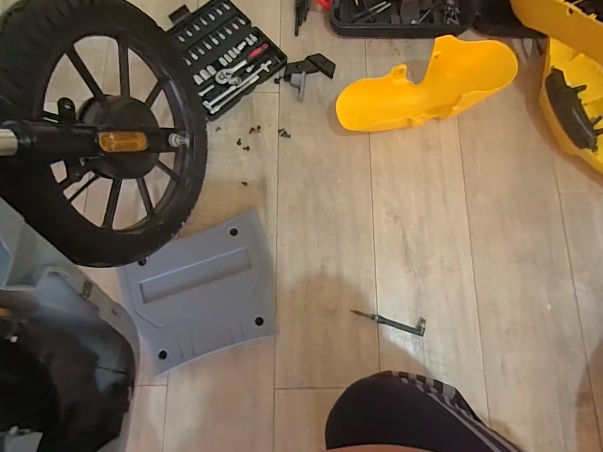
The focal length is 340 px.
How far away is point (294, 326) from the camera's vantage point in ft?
2.209

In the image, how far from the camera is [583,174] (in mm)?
703

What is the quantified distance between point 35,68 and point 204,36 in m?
0.482

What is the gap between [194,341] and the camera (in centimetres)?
65.5

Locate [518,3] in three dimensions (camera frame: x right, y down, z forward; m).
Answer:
(0.425, -0.437, 0.622)

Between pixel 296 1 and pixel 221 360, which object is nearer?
pixel 221 360

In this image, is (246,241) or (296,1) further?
(296,1)

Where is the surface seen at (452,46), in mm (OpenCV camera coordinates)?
(298, -354, 636)

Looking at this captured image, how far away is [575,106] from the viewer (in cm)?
69.1

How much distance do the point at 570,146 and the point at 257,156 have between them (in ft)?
2.150

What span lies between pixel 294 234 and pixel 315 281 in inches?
4.21

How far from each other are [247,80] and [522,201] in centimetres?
65.1

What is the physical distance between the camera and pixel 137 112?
20.94 inches

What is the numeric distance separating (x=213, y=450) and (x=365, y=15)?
961 mm

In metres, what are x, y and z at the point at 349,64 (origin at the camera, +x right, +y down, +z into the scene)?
(0.111, -0.373, 0.757)

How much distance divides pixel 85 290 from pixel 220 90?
0.531m

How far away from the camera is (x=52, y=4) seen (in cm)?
38.4

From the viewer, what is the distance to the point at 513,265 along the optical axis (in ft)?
2.233

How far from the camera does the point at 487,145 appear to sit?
71.8 cm

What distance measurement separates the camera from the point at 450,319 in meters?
0.669

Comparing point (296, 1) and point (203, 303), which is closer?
point (203, 303)
